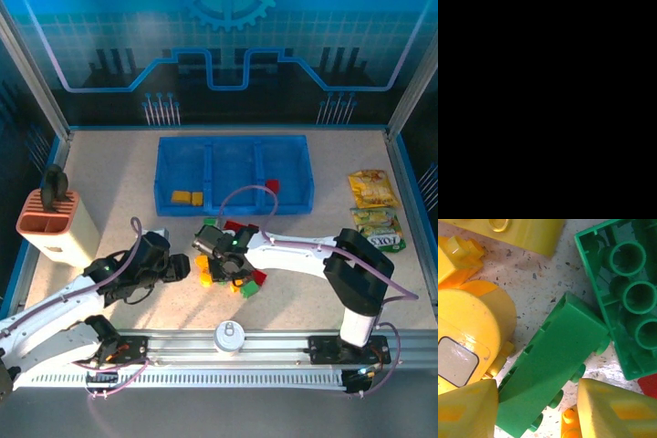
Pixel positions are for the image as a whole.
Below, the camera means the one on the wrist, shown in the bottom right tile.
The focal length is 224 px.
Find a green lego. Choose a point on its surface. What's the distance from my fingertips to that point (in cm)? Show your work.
Where the fingertips would meet: pixel (537, 390), depth ≈ 9.3 cm
Green lego: pixel (547, 380), depth ≈ 8.9 cm
Ahead = object depth - fingertip depth = 8.9 - 9.3 = -0.4 cm
Right of the fingertips ≈ 0.4 cm
Down from the fingertips ≈ -0.6 cm
Distance = √(ahead² + right² + down²) = √((-0.4)² + 0.4² + (-0.6)²) = 0.8 cm
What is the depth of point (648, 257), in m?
0.094
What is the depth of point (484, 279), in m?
0.116
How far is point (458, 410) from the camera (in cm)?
7.1
